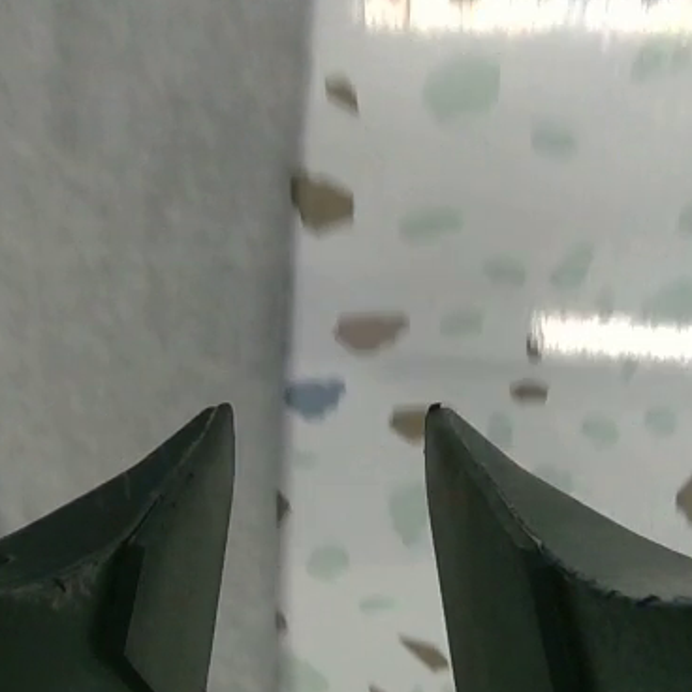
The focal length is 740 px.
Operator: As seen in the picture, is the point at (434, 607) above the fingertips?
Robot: no
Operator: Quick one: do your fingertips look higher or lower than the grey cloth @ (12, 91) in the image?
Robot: lower
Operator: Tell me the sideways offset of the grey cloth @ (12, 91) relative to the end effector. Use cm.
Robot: 8.8 cm left
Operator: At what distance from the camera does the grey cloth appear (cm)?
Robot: 20.4 cm
